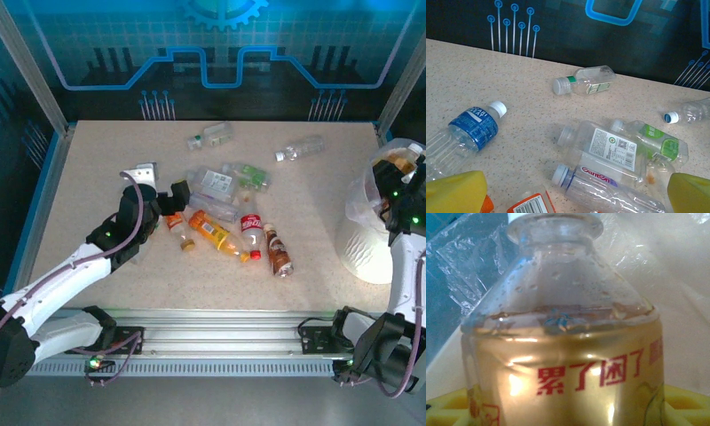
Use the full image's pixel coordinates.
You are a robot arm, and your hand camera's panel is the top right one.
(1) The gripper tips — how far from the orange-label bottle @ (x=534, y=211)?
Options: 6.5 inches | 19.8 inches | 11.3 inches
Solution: 6.5 inches
